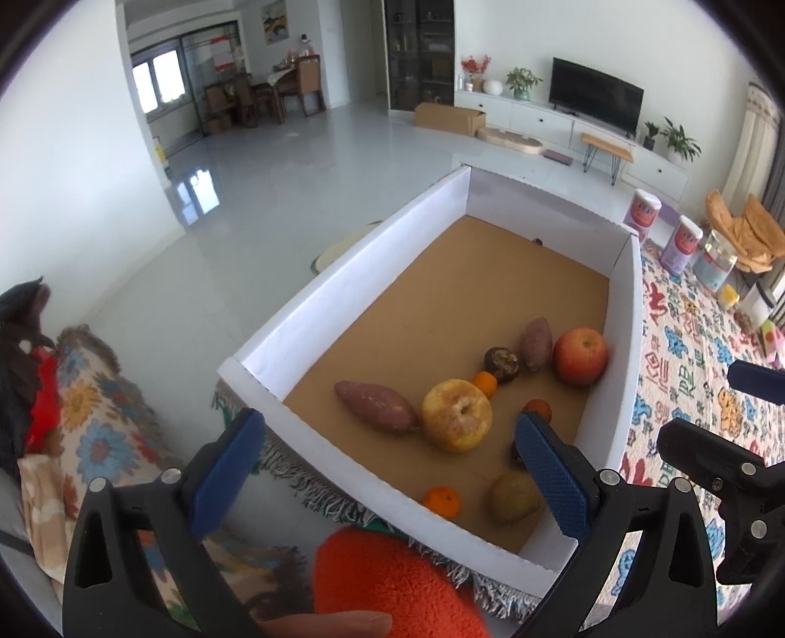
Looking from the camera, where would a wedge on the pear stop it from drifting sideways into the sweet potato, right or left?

left

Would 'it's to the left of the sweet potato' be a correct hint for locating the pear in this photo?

no

